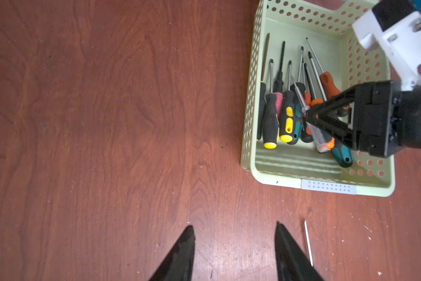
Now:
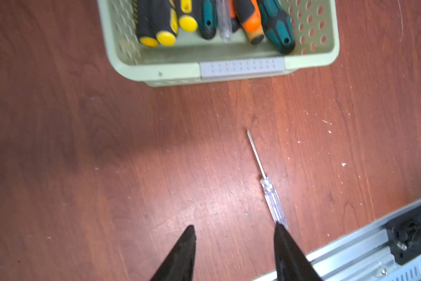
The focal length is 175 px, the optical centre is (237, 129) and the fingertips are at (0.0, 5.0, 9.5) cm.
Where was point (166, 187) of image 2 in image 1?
[232, 252]
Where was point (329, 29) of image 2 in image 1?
[388, 170]
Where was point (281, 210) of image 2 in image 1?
out of view
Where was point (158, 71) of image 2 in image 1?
[276, 180]
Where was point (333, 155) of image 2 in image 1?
[371, 262]
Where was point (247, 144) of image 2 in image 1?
[301, 231]
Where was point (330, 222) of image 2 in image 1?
out of view
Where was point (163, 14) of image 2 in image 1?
[273, 130]
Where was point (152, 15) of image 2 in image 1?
[266, 129]
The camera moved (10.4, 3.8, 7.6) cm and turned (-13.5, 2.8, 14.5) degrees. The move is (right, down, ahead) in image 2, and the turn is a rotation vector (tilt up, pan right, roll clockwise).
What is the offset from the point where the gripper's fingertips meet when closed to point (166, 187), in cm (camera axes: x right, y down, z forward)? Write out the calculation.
Same point in image 1: (232, 252)
Lens distortion: small
Without the rotation = (232, 252) rotated by (13.5, -2.8, -14.5) degrees = (247, 197)
Disparity in x = 247 - 166 = 81 px
Pixels from centre = 247 - 237 = 10 px
Depth = (focal length · move right - pixels from centre · move ahead) / disparity = (175 · 10.4 - 10 · 7.6) / 81 = (1820 - 76) / 81 = 1744 / 81 = 21.5 cm
Right of the camera ≈ -8.7 cm
Down from the camera ≈ 6.8 cm
From the fingertips = (right, down, depth) - fingertips = (-8.7, 6.8, 21.5) - (0.0, 5.0, 9.5) = (-8.7, 1.8, 12.0) cm
If I closed now, would that point be between the fingertips? no
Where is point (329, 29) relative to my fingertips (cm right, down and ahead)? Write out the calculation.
Same point in image 1: (388, 170)
Lens distortion: small, but non-square pixels can throw off triangulation
Estimated depth ≈ 18.9 cm
Right of the camera ≈ 10.1 cm
Down from the camera ≈ -10.1 cm
From the fingertips = (right, down, depth) - fingertips = (10.1, -10.1, 18.9) - (0.0, 5.0, 9.5) = (10.1, -15.1, 9.4) cm
If I closed now, would that point be between the fingertips? no
